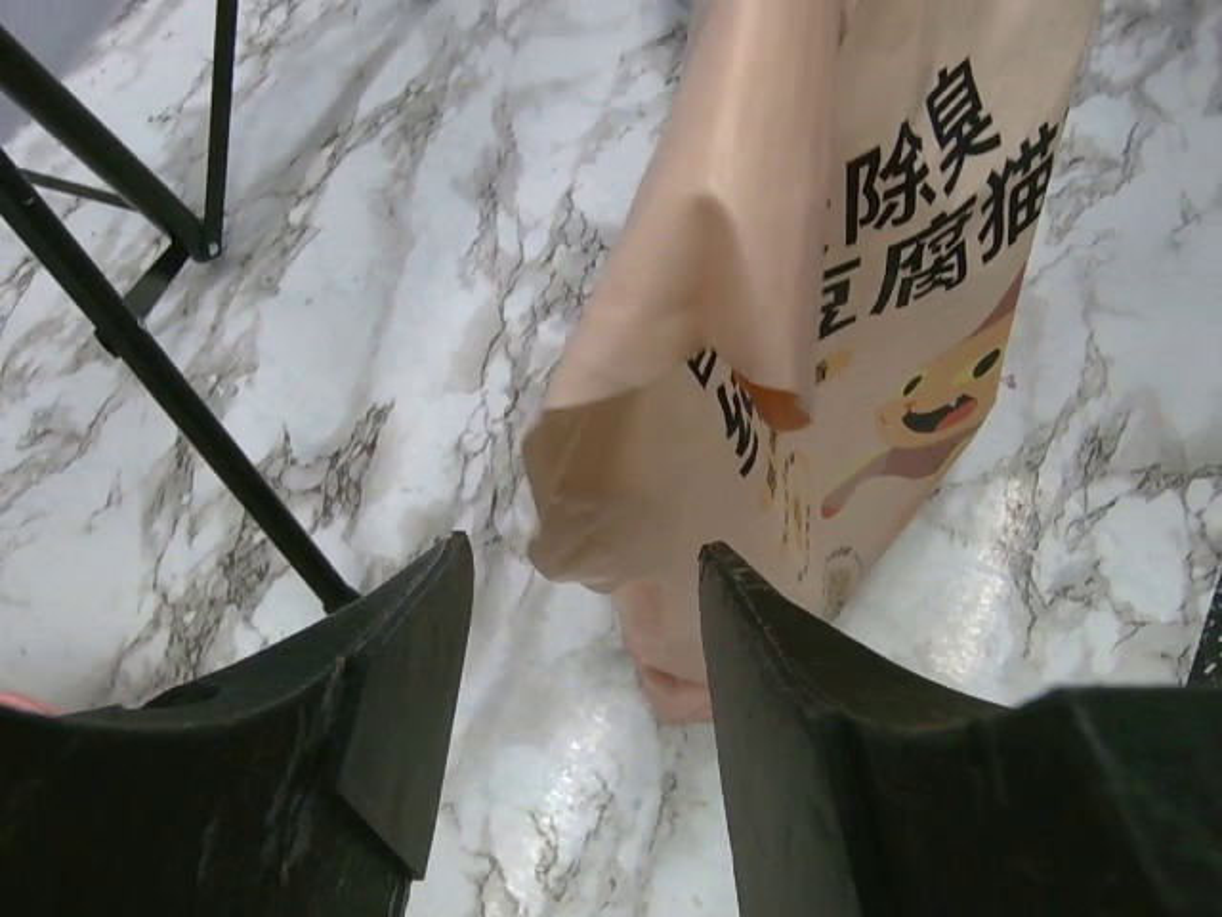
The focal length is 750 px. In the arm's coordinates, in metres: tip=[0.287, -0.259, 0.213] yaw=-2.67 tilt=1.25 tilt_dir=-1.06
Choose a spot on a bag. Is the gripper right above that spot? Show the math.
Bag: at (778, 371)
Going straight down, the gripper lands at: (648, 661)
Error right in the image ≈ 0.039 m
Error up in the image ≈ 0.033 m
Image right, in the arm's axes = (cos(yaw), sin(yaw)) = (cos(-2.67), sin(-2.67)) = (-0.891, -0.454)
Image up, in the arm's axes = (-sin(yaw), cos(yaw)) = (0.454, -0.891)
Move = error right × image right + error up × image up = 0.039 × (-0.891, -0.454) + 0.033 × (0.454, -0.891) = (-0.020, -0.047) m
Goal = tip + move = (0.287, -0.259) + (-0.020, -0.047) = (0.267, -0.306) m
Length of the move = √((-0.020)² + (-0.047)²) = 0.051 m
Lined up (within 0.02 m)? 0.051 ≥ 0.02, so no
